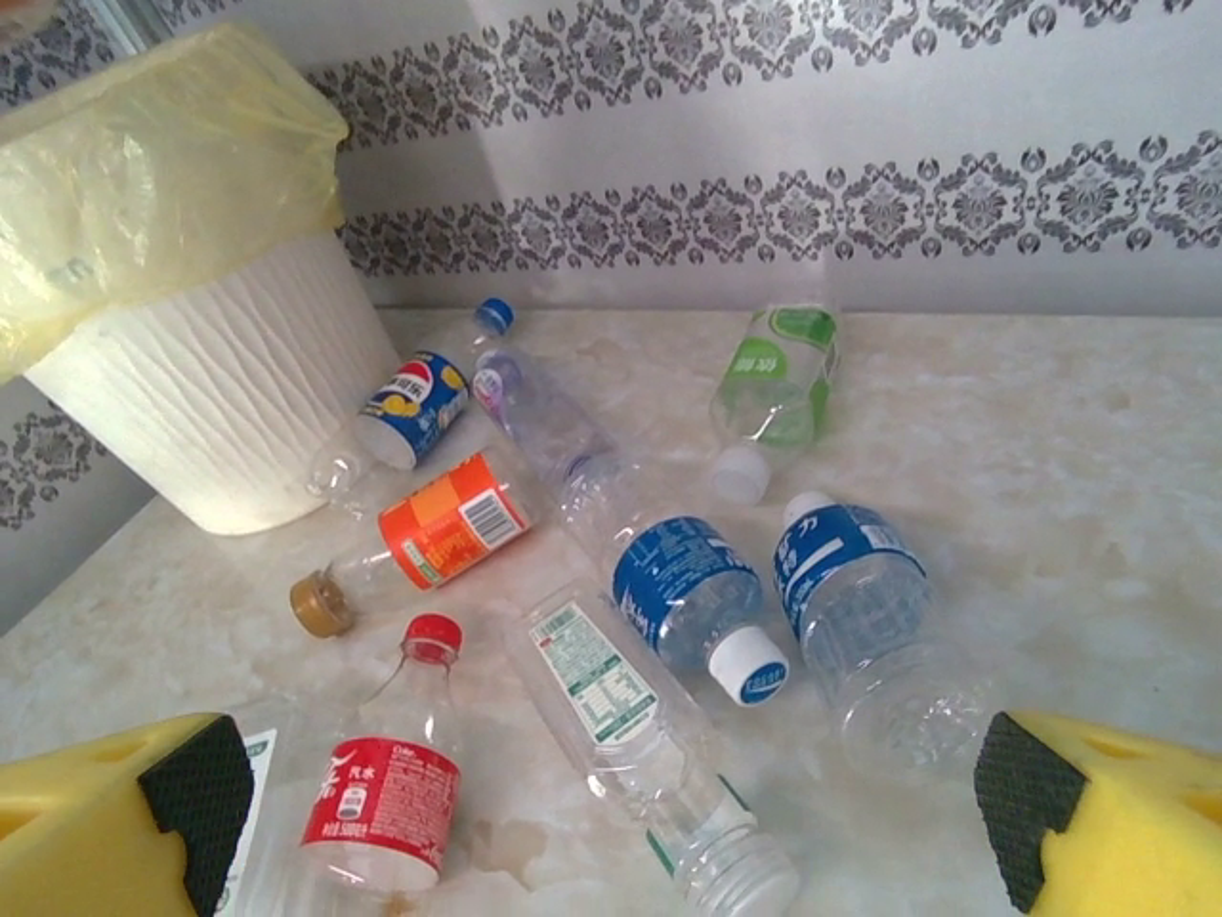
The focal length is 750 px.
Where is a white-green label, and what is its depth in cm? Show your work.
Location: (631, 698)
Opposite edges: (567, 692), (620, 657)
Span in pixels = sqrt((620 - 567)^2 + (692 - 657)^2) = 64 px
Physical span ≈ 2.7 cm
Distance = focal length * physical span / span in pixels = 750 * 2.7 / 64 = 31.6 cm
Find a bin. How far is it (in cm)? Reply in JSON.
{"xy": [210, 411], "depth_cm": 50.9}
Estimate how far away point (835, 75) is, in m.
0.466
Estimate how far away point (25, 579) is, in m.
0.658
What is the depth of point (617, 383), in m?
0.587
